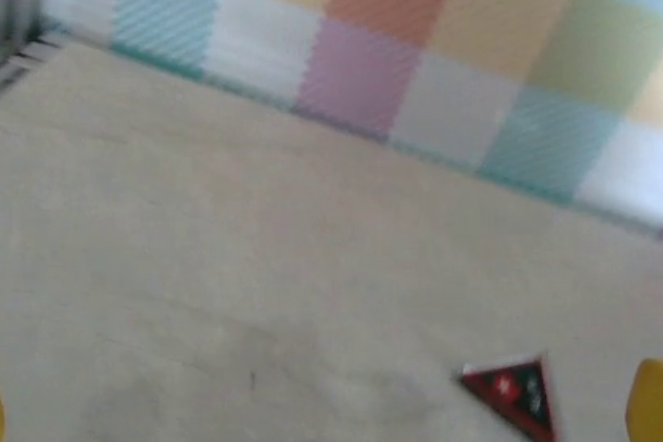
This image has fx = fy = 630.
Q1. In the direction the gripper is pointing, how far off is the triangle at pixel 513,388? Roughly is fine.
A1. 0.19 m.

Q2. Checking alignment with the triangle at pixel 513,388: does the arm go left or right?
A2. Right.

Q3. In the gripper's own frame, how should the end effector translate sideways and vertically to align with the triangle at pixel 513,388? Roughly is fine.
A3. 0.11 m to the right / 0.19 m down.

